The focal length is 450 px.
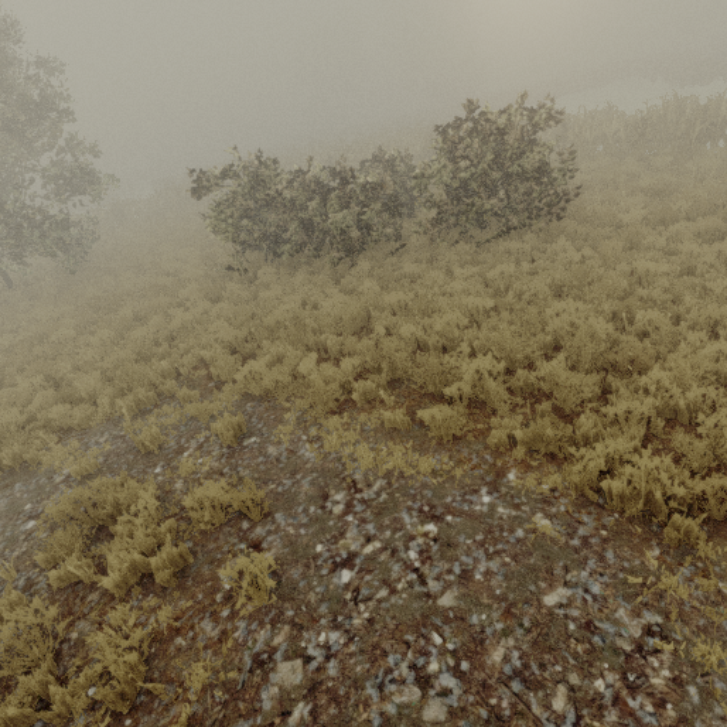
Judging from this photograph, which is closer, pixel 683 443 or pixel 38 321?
pixel 683 443

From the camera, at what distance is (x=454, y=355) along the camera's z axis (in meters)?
7.72

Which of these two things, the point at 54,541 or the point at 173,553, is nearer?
the point at 173,553

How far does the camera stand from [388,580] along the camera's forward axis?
4.83m

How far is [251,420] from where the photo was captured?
7815 mm

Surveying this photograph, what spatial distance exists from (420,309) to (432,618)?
585 centimetres

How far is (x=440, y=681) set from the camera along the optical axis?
3969 millimetres

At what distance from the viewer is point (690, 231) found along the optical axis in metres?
8.94

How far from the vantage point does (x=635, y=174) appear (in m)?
14.9

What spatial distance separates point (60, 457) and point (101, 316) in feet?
22.2

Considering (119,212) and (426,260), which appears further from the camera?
(119,212)

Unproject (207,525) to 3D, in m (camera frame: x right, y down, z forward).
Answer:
(-1.98, 2.03, 5.92)

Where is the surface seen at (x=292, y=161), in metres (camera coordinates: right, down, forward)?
(-4.90, -13.92, 30.29)

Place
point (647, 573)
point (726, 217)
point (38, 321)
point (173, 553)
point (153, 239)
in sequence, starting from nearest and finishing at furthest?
point (647, 573)
point (173, 553)
point (726, 217)
point (38, 321)
point (153, 239)

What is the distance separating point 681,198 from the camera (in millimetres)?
10728

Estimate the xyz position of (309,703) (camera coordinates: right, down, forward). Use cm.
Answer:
(-46, 288, 406)

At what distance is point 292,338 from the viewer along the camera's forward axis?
9.36 meters

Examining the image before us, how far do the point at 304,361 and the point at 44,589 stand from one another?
4697mm

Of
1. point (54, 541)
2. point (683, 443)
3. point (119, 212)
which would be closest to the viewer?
point (683, 443)
